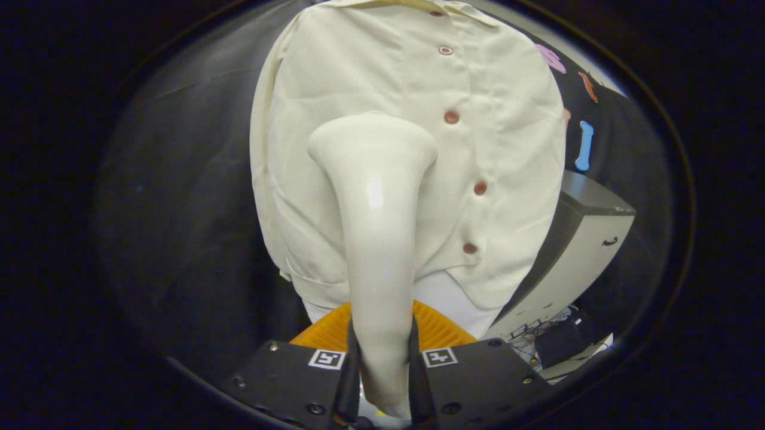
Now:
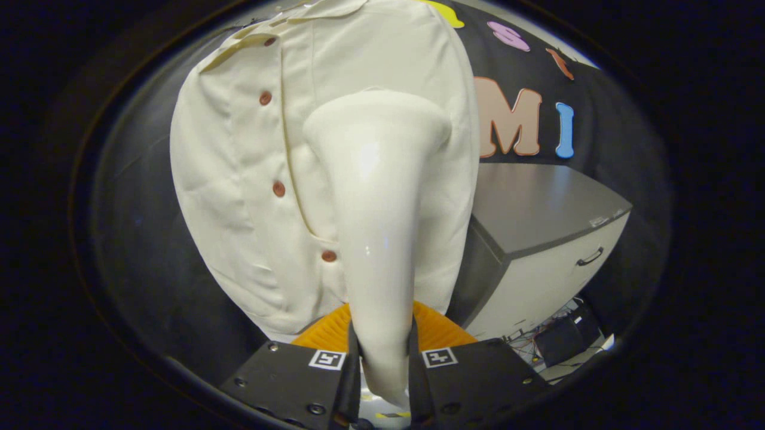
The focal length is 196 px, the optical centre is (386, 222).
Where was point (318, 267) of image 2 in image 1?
[464, 204]
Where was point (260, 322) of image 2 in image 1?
[318, 291]
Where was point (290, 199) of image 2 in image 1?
[466, 130]
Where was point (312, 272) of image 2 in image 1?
[456, 209]
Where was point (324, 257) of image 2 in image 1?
[476, 192]
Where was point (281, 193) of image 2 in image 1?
[457, 122]
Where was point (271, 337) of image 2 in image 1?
[316, 315]
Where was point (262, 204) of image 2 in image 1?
[431, 126]
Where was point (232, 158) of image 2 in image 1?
[402, 76]
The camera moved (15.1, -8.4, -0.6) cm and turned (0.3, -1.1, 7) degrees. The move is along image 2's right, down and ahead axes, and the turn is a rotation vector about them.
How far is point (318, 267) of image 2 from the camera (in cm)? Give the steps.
Match in image 1: (464, 204)
Lens distortion: too large to triangulate
Estimated depth ≈ 19.1 cm
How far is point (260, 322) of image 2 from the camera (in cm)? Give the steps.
Match in image 1: (318, 291)
Lens distortion: too large to triangulate
Estimated depth ≈ 25.0 cm
